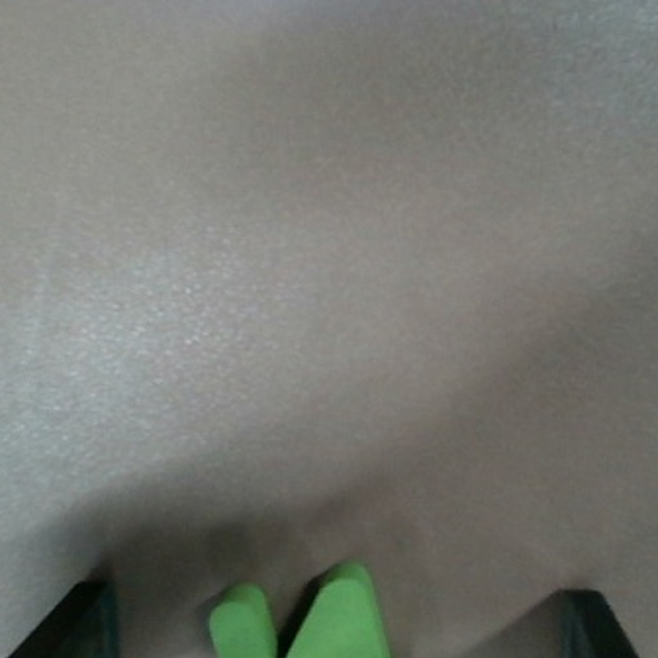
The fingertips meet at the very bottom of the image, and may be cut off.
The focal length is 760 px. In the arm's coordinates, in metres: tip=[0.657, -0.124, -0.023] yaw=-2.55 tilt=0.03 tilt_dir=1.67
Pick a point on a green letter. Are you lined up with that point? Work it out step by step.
Green letter: at (339, 635)
Spot straight below the gripper: (340, 626)
Gap right in the picture ≈ 0.002 m
Gap up in the picture ≈ 0.012 m
Picture right, in the arm's axes = (cos(yaw), sin(yaw)) = (cos(-2.55), sin(-2.55)) = (-0.830, -0.558)
Picture up, in the arm's axes = (-sin(yaw), cos(yaw)) = (0.558, -0.830)
Move = gap right * picture right + gap up * picture up = 0.002 * (-0.830, -0.558) + 0.012 * (0.558, -0.830) = (0.005, -0.011) m
Goal = tip + move = (0.657, -0.124) + (0.005, -0.011) = (0.662, -0.135) m
Distance to move = sqrt(0.005^2 + (-0.011)^2) = 0.012 m
Lined up (within 0.02 m)? 0.012 < 0.02, so yes
